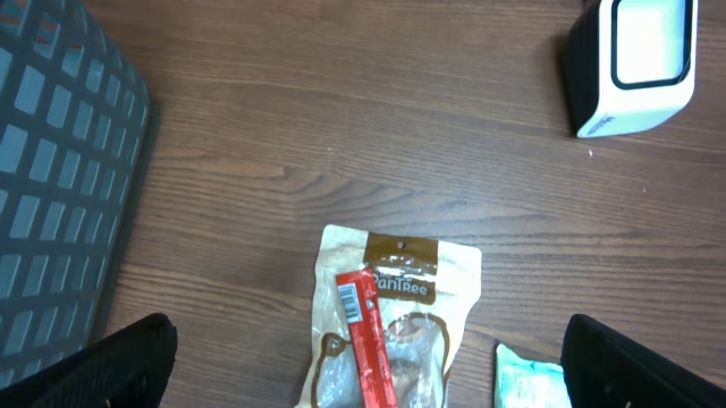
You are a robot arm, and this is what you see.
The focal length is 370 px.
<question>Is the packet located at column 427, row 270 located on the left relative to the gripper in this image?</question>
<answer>no</answer>
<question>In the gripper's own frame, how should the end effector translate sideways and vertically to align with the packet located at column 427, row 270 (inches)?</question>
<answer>To line the gripper up with the packet located at column 427, row 270 in its own frame, it should move 2.3 inches right and 5.2 inches down.</answer>
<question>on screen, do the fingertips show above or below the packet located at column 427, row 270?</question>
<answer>The fingertips appear below the packet located at column 427, row 270 in the image.</answer>
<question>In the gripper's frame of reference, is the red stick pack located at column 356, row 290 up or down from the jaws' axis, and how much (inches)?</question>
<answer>In the end effector's frame, the vertical correction needed to align with the red stick pack located at column 356, row 290 is 5.4 inches down.</answer>
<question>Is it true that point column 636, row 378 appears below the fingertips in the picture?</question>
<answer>Yes.</answer>
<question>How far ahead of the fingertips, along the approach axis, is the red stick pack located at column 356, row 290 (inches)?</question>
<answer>The red stick pack located at column 356, row 290 is 7.4 inches ahead.</answer>
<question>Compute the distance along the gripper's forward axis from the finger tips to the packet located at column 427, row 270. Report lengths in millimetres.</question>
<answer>About 210 millimetres along the axis.</answer>
